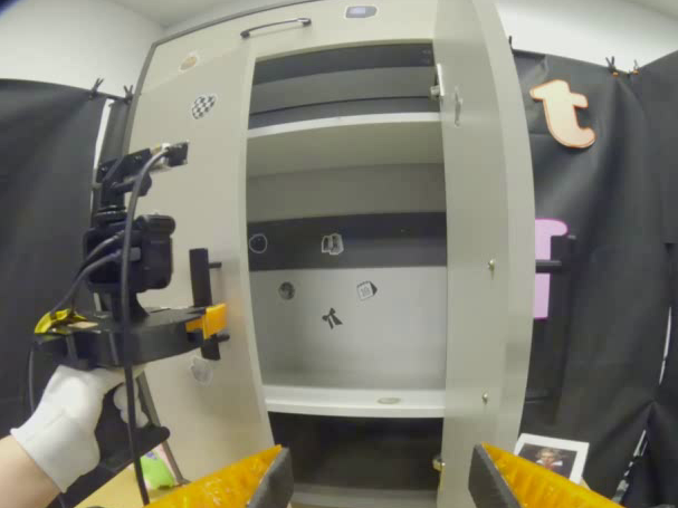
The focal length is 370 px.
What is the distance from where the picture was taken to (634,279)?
2.644ft

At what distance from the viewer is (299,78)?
1.943 ft

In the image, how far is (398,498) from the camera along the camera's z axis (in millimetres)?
519

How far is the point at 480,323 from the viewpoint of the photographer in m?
0.237

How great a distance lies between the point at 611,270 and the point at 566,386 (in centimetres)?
43.0

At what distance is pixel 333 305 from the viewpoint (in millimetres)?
800

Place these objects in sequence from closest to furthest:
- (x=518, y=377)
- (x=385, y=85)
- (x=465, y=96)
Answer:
(x=518, y=377)
(x=465, y=96)
(x=385, y=85)

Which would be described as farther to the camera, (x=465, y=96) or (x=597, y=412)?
(x=597, y=412)

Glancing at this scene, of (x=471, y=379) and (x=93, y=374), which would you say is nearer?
(x=93, y=374)

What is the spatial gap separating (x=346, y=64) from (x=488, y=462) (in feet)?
2.068

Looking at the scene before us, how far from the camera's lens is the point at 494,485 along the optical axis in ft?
0.295

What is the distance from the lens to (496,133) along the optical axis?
17.9cm

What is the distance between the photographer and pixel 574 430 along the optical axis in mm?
859

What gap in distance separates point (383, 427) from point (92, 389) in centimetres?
70.9

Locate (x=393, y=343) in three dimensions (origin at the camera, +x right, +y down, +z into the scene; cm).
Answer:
(12.2, 22.6, 77.3)

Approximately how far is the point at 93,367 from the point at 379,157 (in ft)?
1.930

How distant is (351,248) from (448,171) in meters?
0.396

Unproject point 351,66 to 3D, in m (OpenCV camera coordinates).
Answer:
(0.010, -0.372, 0.545)

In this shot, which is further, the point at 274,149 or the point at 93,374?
the point at 274,149

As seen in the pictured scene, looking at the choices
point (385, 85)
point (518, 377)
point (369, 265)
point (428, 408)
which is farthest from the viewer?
point (369, 265)

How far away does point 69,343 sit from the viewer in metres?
0.174

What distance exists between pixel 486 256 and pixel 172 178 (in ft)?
1.414

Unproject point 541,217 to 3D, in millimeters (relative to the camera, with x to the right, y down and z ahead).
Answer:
(550, -138, 883)
